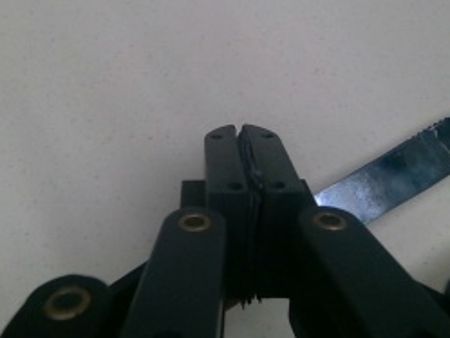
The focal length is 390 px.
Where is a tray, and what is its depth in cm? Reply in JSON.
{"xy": [4, 53], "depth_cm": 12.0}
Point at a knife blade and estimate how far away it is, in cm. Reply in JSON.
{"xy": [420, 161], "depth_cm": 11.9}
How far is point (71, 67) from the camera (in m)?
0.121
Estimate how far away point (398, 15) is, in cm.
14.5
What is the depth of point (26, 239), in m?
0.100
